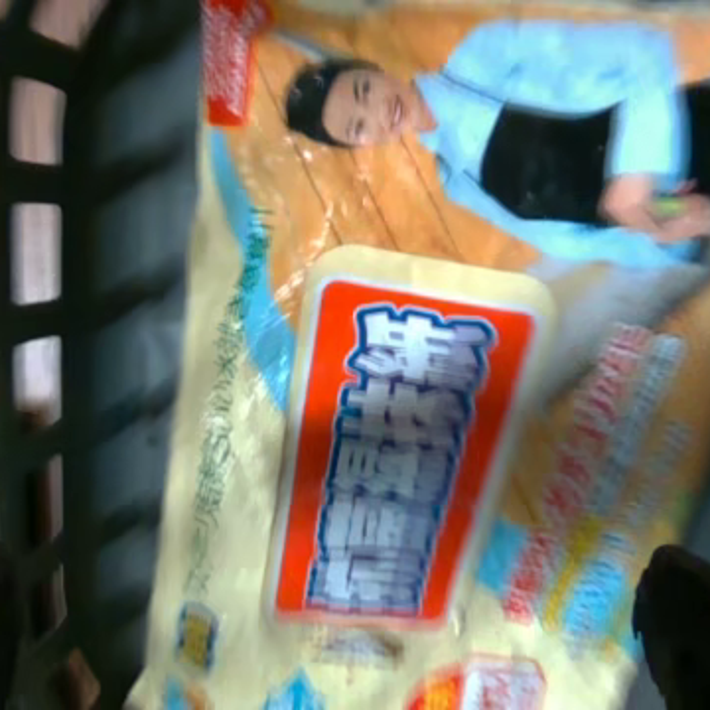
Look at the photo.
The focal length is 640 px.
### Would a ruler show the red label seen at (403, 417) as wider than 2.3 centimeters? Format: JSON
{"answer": true}

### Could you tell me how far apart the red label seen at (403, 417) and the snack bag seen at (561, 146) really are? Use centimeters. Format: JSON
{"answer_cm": 6.1}

